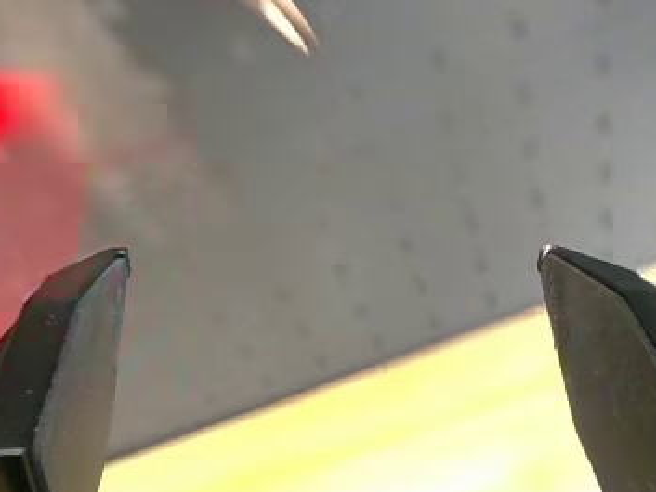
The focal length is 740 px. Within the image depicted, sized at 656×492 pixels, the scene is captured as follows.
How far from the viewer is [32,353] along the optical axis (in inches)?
3.79

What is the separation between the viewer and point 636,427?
0.095 m

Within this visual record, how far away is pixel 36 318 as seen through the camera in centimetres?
10.3

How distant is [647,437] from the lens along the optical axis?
91 mm

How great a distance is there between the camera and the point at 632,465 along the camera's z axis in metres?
0.095
